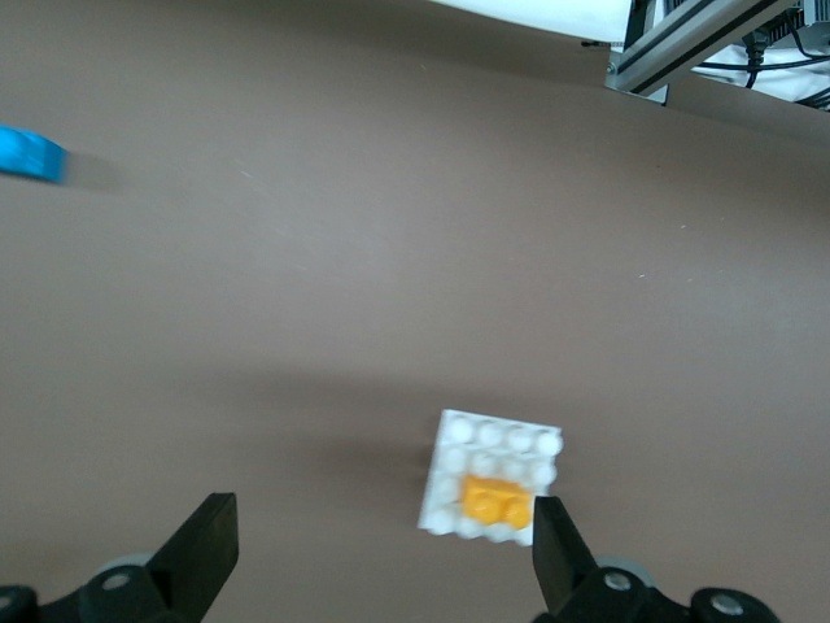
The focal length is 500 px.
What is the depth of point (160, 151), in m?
0.467
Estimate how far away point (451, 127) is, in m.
0.508
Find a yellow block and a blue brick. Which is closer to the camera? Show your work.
Yellow block: pixel (499, 500), depth ≈ 50.1 cm
Blue brick: pixel (29, 152), depth ≈ 41.0 cm
Comparison: 41.0 < 50.1
Answer: blue brick
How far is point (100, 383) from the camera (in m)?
0.472
